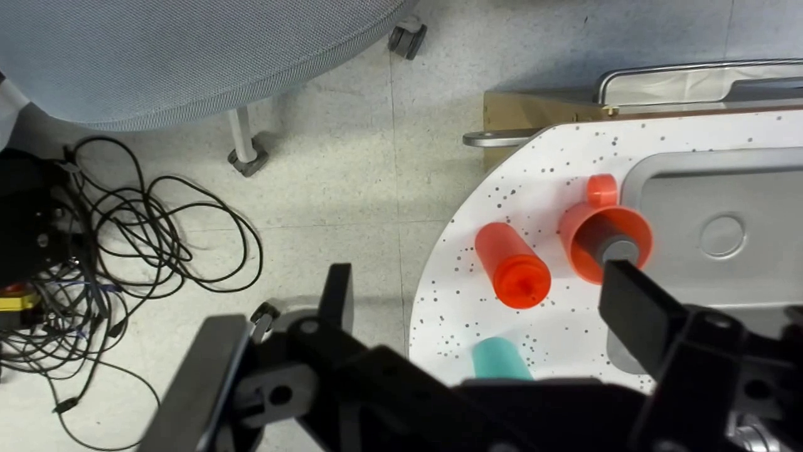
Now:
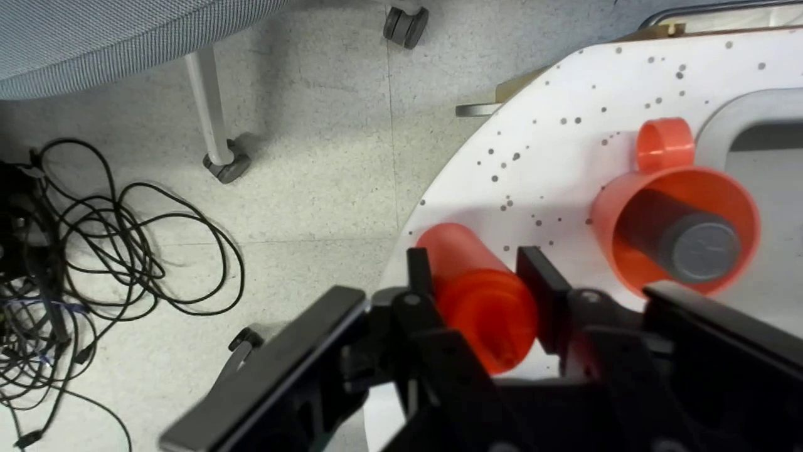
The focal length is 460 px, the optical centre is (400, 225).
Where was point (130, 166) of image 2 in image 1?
[157, 161]
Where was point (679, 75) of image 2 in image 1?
[613, 143]
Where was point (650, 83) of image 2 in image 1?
[596, 148]
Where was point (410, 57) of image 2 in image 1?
[410, 65]
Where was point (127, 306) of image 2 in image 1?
[156, 285]
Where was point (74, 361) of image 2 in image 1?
[107, 335]
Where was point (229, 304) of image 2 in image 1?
[249, 281]
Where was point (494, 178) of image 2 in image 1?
[499, 205]
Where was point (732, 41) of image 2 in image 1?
[645, 123]
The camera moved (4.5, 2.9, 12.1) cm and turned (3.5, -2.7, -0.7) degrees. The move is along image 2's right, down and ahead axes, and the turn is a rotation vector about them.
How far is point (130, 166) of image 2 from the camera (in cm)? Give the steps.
Same point in image 1: (157, 161)
Lens distortion: small
With the camera's turn undone = (157, 161) rotated by (-3.5, 2.7, 0.7) degrees = (186, 188)
Parallax in x = 186 - 130 = 56 px
Pixels from centre = 186 - 400 = -214 px
Depth = (focal length · move right - pixels from centre · move ahead) / parallax = (460 · 4.5 - (-214) · 12.1) / 56 = (2070 - (-2589.4)) / 56 = 4659.4 / 56 = 83.2 cm
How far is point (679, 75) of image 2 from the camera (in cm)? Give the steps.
Same point in image 1: (613, 143)
Lens distortion: small
With the camera's turn undone = (613, 143) rotated by (-3.5, 2.7, 0.7) degrees = (639, 173)
Parallax in y = 173 - 75 = 98 px
Pixels from centre = 173 - 225 = -52 px
Depth = (focal length · move down - pixels from centre · move ahead) / parallax = (460 · 2.9 - (-52) · 12.1) / 98 = (1334 - (-629.2)) / 98 = 1963.2 / 98 = 20.0 cm
